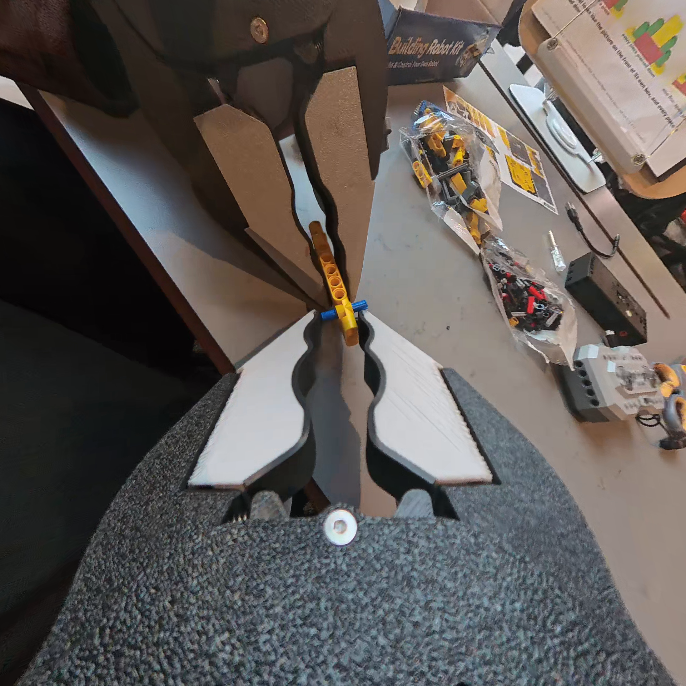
Tell me the distance from the viewpoint to pixel column 592, row 148. Use millimetres. Roughly is fine. Answer: Around 581 mm.
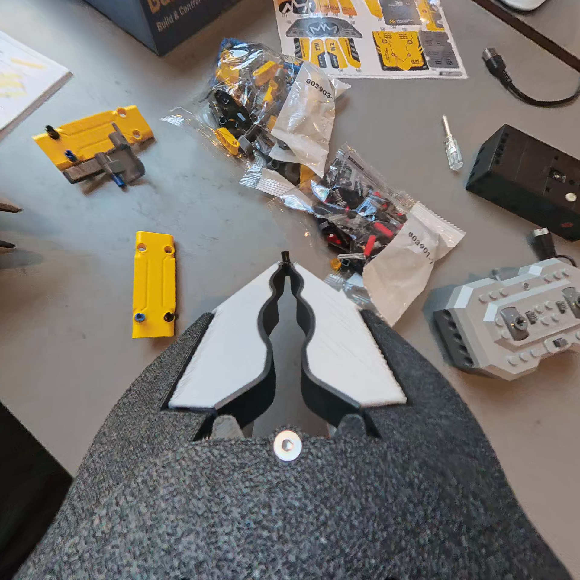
Tell me the distance from the viewpoint to the yellow panel at column 153, row 285. Use millimetres. Roughly is fine. Answer: Around 162 mm.
